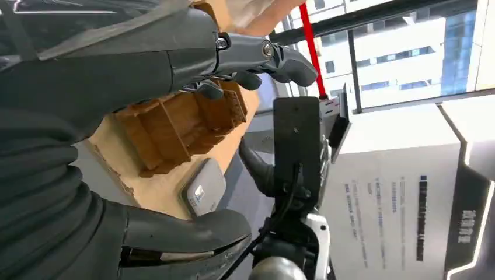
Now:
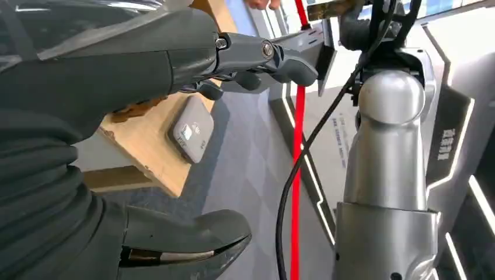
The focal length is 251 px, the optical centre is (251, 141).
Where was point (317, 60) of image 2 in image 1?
[331, 130]
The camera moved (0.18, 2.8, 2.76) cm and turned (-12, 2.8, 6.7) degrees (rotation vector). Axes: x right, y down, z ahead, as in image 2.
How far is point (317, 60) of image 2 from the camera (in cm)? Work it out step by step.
In image 1: (331, 130)
Lens distortion: small
With the camera's turn undone = (331, 130) rotated by (12, -2.8, -6.7) degrees = (315, 68)
Parallax in y = 68 − 60 = 8 px, too small to triangulate
Depth ≈ 123.2 cm
